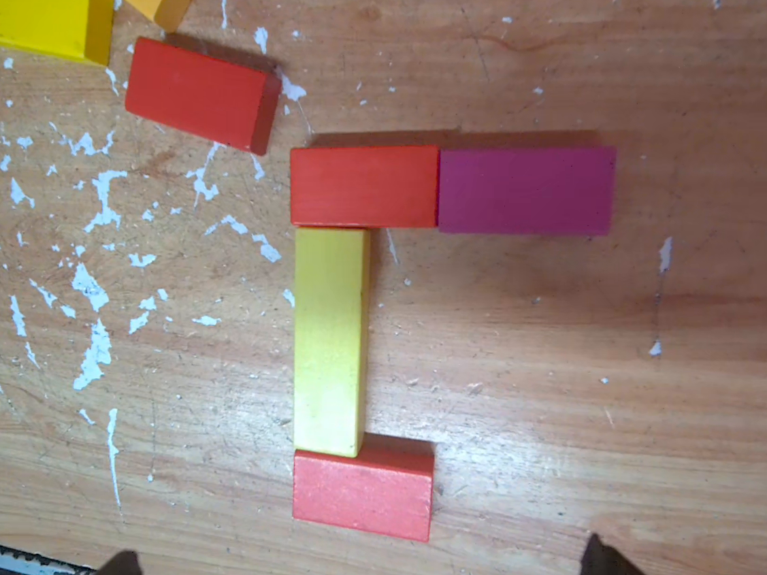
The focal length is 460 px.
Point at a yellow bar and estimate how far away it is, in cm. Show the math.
Pixel: (329, 340)
Edge pixels: (327, 454), (333, 229)
Size in the image = √((333 - 327)² + (454 - 229)²) = 225 px
Physical size ≈ 8.8 cm
Depth = focal length × physical size / size in the image = 460 × 8.8 / 225 = 18.0 cm
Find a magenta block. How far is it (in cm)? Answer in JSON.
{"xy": [526, 191], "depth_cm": 16.5}
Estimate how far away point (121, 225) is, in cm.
22.0
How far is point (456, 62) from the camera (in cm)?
17.8
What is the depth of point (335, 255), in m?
0.184
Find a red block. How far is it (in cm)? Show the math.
Pixel: (362, 495)
Edge pixels: (293, 473), (433, 493)
Size in the image = √((433 - 293)² + (493 - 473)²) = 141 px
Physical size ≈ 6.0 cm
Depth = focal length × physical size / size in the image = 460 × 6.0 / 141 = 19.6 cm
